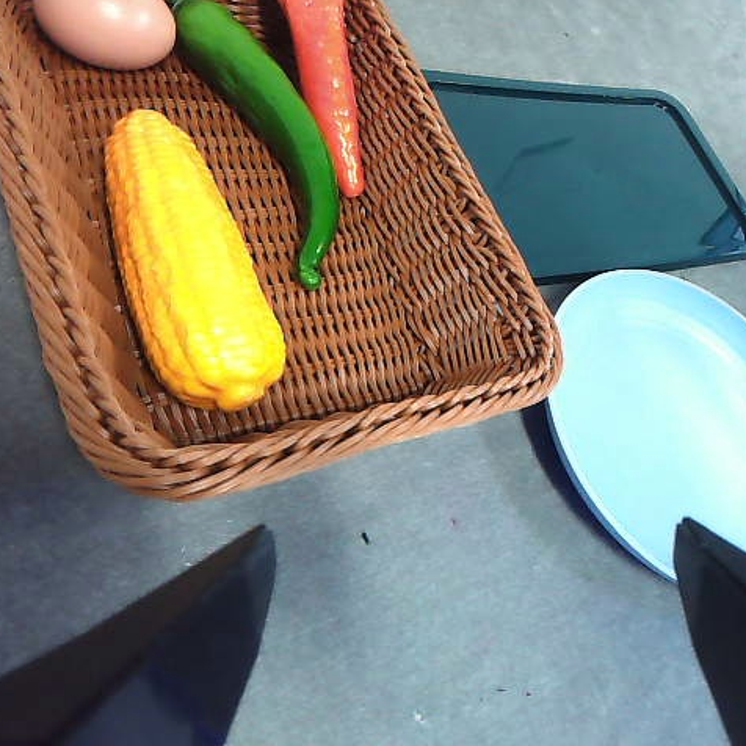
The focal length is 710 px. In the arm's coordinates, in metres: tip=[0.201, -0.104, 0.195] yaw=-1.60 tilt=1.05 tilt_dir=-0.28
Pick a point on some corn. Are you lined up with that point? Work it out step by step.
Corn: at (188, 265)
Going straight down, the gripper lands at: (282, 731)
Error right in the image ≈ -0.070 m
Error up in the image ≈ 0.140 m
Image right, in the arm's axes = (cos(yaw), sin(yaw)) = (cos(-1.60), sin(-1.60)) = (-0.029, -1.000)
Image up, in the arm's axes = (-sin(yaw), cos(yaw)) = (1.000, -0.029)
Move = error right · image right + error up · image up = -0.070 · (-0.029, -1.000) + 0.140 · (1.000, -0.029) = (0.142, 0.066) m
Target = tip + move = (0.201, -0.104) + (0.142, 0.066) = (0.343, -0.038) m
Length of the move = √(0.142² + 0.066²) = 0.157 m
Lined up (within 0.02 m)? 0.157 ≥ 0.02, so no
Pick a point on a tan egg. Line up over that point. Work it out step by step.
Tan egg: at (107, 25)
Going straight down, the gripper lands at: (282, 731)
Error right in the image ≈ -0.135 m
Error up in the image ≈ 0.269 m
Image right, in the arm's axes = (cos(yaw), sin(yaw)) = (cos(-1.60), sin(-1.60)) = (-0.029, -1.000)
Image up, in the arm's axes = (-sin(yaw), cos(yaw)) = (1.000, -0.029)
Move = error right · image right + error up · image up = -0.135 · (-0.029, -1.000) + 0.269 · (1.000, -0.029) = (0.273, 0.127) m
Target = tip + move = (0.201, -0.104) + (0.273, 0.127) = (0.474, 0.023) m
Length of the move = √(0.273² + 0.127²) = 0.301 m
Lined up before the move (within 0.02 m)? 0.301 ≥ 0.02, so no
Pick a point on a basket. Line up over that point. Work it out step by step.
Basket: at (466, 329)
Going straight down, the gripper lands at: (282, 731)
Error right in the image ≈ 0.051 m
Error up in the image ≈ 0.170 m
Image right, in the arm's axes = (cos(yaw), sin(yaw)) = (cos(-1.60), sin(-1.60)) = (-0.029, -1.000)
Image up, in the arm's axes = (-sin(yaw), cos(yaw)) = (1.000, -0.029)
Move = error right · image right + error up · image up = 0.051 · (-0.029, -1.000) + 0.170 · (1.000, -0.029) = (0.169, -0.056) m
Target = tip + move = (0.201, -0.104) + (0.169, -0.056) = (0.370, -0.160) m
Length of the move = √(0.169² + (-0.056)²) = 0.178 m
Lined up before the move (within 0.02 m)? 0.178 ≥ 0.02, so no
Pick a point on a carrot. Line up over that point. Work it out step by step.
Carrot: at (328, 80)
Going straight down, the gripper lands at: (282, 731)
Error right in the image ≈ -0.036 m (measured in the arm's xy plane; from this camera angle, the point appears right of the landing spot)
Error up in the image ≈ 0.285 m
Image right, in the arm's axes = (cos(yaw), sin(yaw)) = (cos(-1.60), sin(-1.60)) = (-0.029, -1.000)
Image up, in the arm's axes = (-sin(yaw), cos(yaw)) = (1.000, -0.029)
Move = error right · image right + error up · image up = -0.036 · (-0.029, -1.000) + 0.285 · (1.000, -0.029) = (0.286, 0.028) m
Target = tip + move = (0.201, -0.104) + (0.286, 0.028) = (0.487, -0.076) m
Length of the move = √(0.286² + 0.028²) = 0.287 m
Lined up before the move (within 0.02 m)? 0.287 ≥ 0.02, so no
